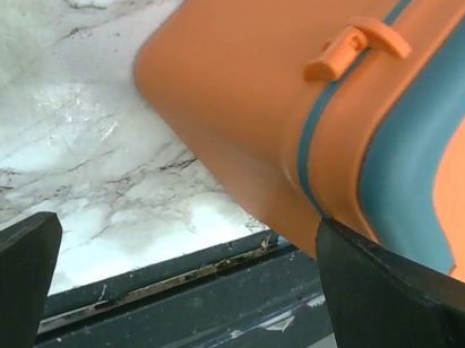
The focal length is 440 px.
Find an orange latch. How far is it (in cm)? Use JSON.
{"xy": [366, 32], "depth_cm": 12.2}
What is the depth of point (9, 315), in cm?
11.2
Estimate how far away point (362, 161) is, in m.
0.117
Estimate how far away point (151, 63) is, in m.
0.212
